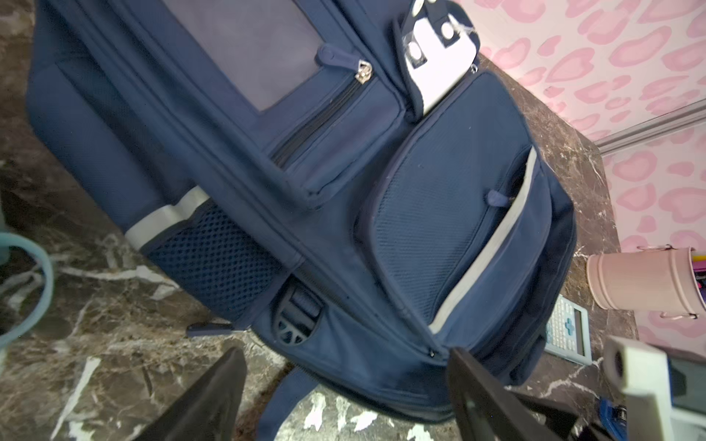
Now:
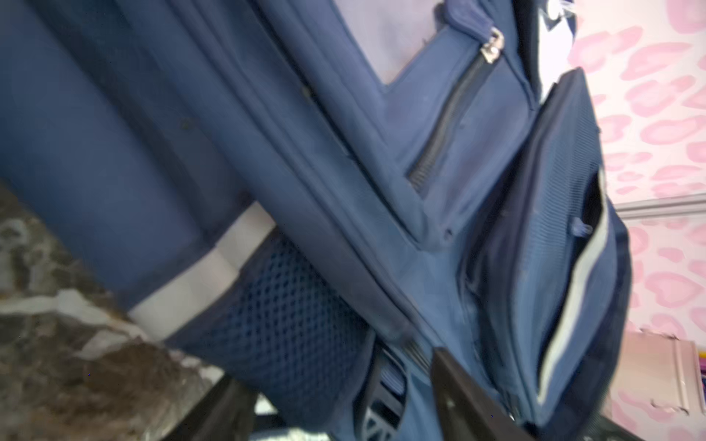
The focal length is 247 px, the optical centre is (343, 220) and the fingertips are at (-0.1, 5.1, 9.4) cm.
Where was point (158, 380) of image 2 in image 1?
[195, 310]
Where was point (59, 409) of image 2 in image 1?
[148, 324]
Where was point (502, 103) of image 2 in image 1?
[371, 108]
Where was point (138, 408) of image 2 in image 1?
[187, 324]
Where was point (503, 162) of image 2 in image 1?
[372, 148]
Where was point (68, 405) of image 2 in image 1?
[152, 322]
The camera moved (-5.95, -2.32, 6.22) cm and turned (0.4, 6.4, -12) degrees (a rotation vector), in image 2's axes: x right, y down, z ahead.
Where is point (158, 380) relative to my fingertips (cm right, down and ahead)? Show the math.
Match in image 1: (195, 310)
Lens distortion: small
Without the rotation = (195, 310) rotated by (-0.4, -6.4, 12) degrees = (137, 281)
Parallax in y = 281 - 380 = -99 px
Pixels from centre = 281 - 220 = 61 px
Depth = (focal length × move down - pixels from centre × move ahead) / parallax = (247 × (-2.32) - 61 × 6.22) / (-99) = (-573.04 - 379.42) / (-99) = -952.46 / (-99) = 9.6 cm
Right of the camera ≈ -7.2 cm
Down from the camera ≈ 5.8 cm
From the fingertips = (right, down, depth) - fingertips = (-7.2, 5.8, 9.6) - (-0.1, 5.1, 9.4) = (-7.1, 0.7, 0.2) cm
Between the fingers? no
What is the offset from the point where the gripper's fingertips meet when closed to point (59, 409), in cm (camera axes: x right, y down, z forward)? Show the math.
Match in image 1: (148, 324)
Lens distortion: small
Without the rotation = (148, 324) rotated by (-0.4, -6.4, 12) degrees = (78, 287)
Parallax in y = 287 - 409 = -122 px
Pixels from centre = 287 - 220 = 67 px
Depth = (focal length × move down - pixels from centre × move ahead) / parallax = (247 × (-2.32) - 67 × 6.22) / (-122) = (-573.04 - 416.74) / (-122) = -989.78 / (-122) = 8.1 cm
Right of the camera ≈ -9.4 cm
Down from the camera ≈ 5.9 cm
From the fingertips = (right, down, depth) - fingertips = (-9.4, 5.9, 8.1) - (-0.1, 5.1, 9.4) = (-9.3, 0.8, -1.3) cm
Between the fingers? no
